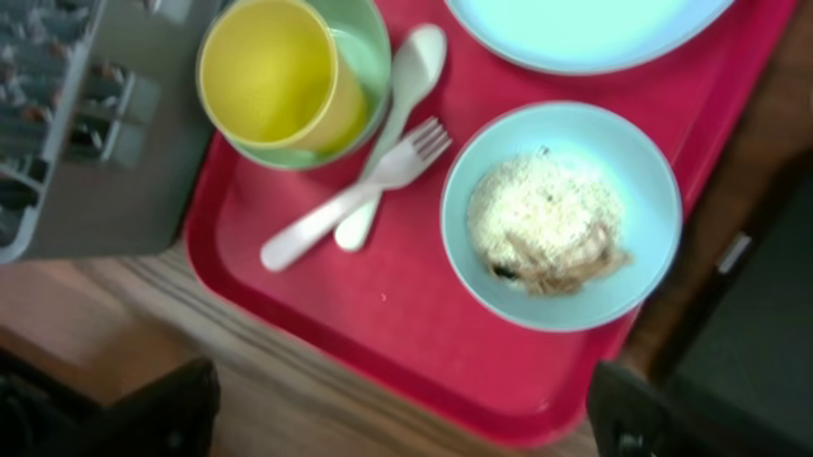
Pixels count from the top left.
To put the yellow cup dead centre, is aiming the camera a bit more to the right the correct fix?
no
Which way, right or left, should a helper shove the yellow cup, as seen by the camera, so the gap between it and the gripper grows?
left
